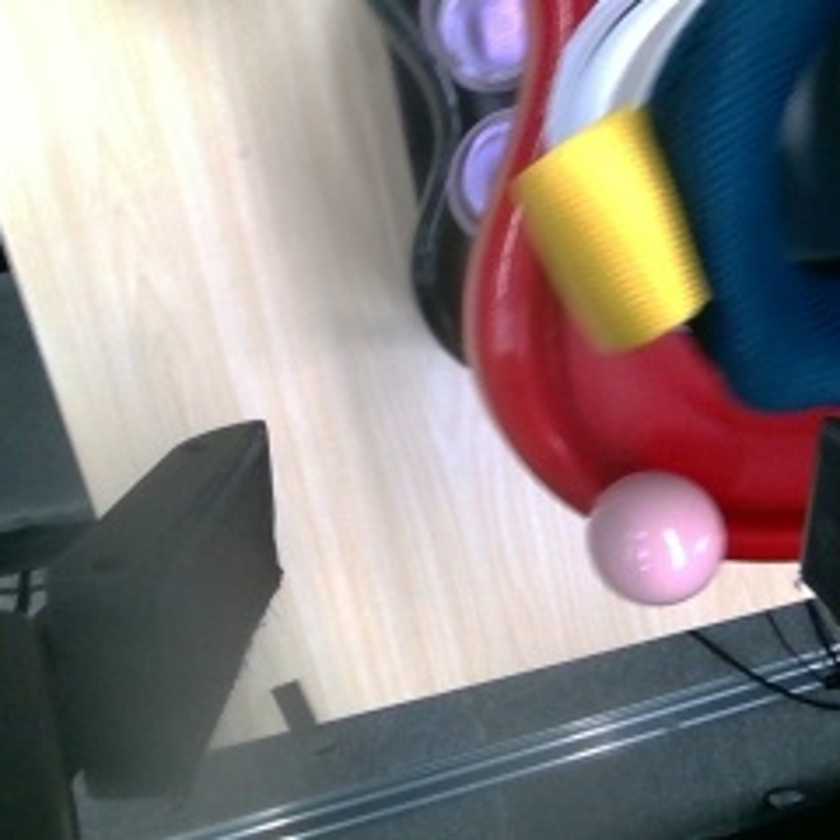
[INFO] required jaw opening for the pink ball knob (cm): 3.0
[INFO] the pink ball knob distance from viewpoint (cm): 16.7
